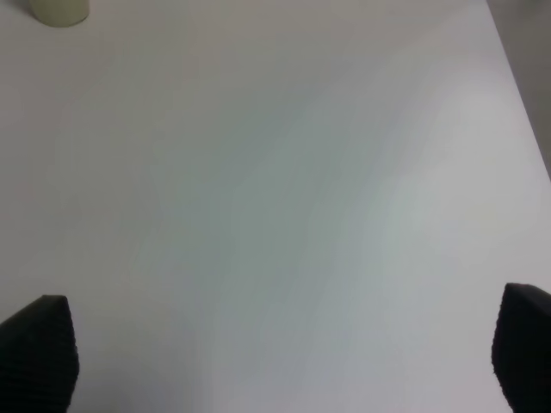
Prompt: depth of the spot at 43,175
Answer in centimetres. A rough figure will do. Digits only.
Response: 40

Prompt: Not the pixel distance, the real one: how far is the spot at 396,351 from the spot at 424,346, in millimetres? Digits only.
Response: 19

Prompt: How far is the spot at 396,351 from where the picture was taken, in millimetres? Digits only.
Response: 339

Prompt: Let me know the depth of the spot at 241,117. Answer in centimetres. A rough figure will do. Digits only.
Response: 46

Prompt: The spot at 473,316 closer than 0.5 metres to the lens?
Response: yes

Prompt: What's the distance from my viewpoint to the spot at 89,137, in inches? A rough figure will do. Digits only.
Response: 17

